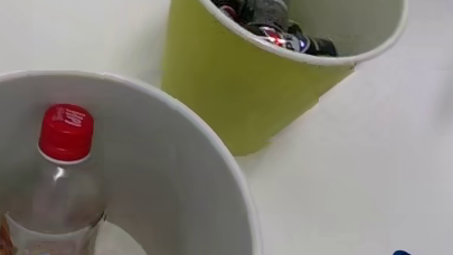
> Does the bottle at (62, 205) fall inside the right half of the frame?
No
> Which of the bottle at (62, 205) or the red cap at (62, 133) leaves more empty space between itself and the bottom of the image?
The red cap
